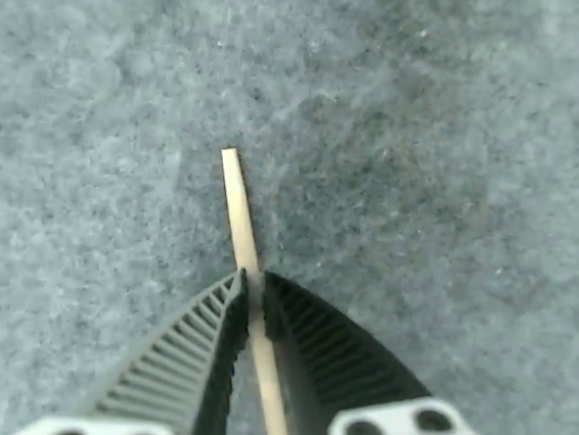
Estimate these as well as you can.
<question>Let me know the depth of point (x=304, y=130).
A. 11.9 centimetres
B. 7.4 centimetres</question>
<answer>A. 11.9 centimetres</answer>
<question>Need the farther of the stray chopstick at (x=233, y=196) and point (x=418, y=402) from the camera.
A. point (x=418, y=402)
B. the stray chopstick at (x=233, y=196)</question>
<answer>B. the stray chopstick at (x=233, y=196)</answer>
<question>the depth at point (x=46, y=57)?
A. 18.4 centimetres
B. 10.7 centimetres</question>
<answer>B. 10.7 centimetres</answer>
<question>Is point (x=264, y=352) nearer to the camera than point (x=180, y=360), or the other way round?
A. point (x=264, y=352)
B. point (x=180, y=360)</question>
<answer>B. point (x=180, y=360)</answer>
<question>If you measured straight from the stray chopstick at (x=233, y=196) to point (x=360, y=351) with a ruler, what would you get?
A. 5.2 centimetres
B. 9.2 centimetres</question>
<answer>A. 5.2 centimetres</answer>
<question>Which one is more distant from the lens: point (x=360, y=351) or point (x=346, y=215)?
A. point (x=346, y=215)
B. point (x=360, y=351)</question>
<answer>A. point (x=346, y=215)</answer>
